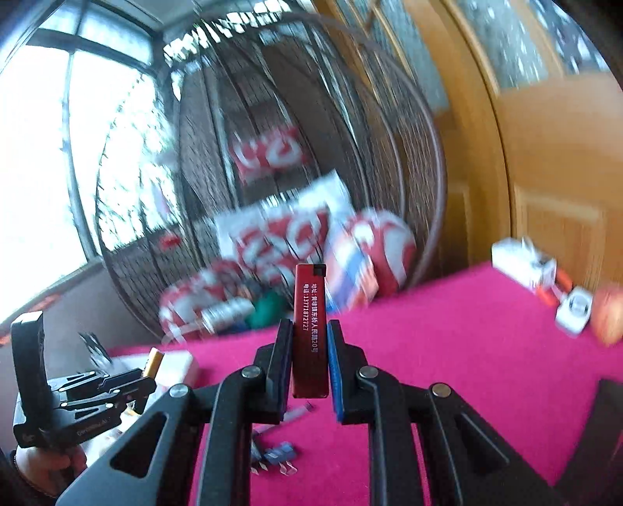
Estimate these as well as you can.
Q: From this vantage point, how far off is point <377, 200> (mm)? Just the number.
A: 788
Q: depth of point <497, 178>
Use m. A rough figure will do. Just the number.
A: 0.38
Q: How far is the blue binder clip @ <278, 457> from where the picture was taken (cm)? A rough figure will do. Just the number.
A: 20
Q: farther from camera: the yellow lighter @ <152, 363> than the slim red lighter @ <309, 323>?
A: yes
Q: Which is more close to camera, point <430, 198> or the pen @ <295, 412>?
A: pen @ <295, 412>
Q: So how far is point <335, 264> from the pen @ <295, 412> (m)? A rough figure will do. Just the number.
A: 0.38
